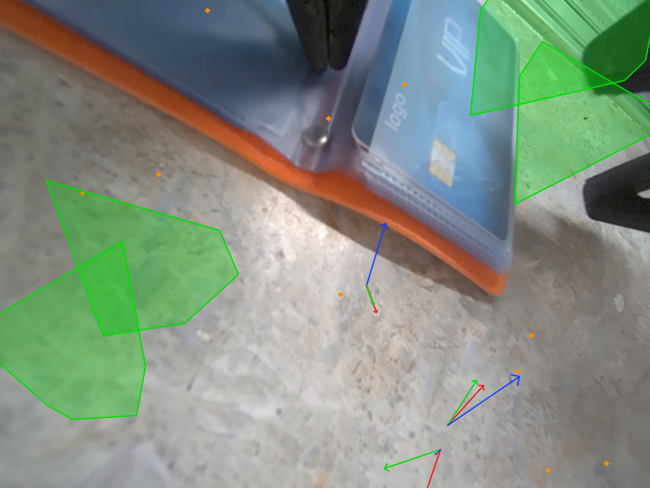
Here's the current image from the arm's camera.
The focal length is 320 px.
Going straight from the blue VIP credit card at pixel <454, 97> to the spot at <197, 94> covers 3 inches.
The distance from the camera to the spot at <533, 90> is 6 inches.
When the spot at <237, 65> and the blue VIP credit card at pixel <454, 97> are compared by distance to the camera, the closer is the spot at <237, 65>.
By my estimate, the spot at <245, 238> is 3 inches from the camera.
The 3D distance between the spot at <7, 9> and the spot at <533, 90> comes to 7 inches.
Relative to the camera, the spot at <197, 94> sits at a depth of 3 inches.
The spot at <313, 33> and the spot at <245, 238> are 2 inches apart.
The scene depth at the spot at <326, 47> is 3 inches.
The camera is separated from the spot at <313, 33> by 3 inches.
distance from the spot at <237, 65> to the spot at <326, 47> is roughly 1 inch
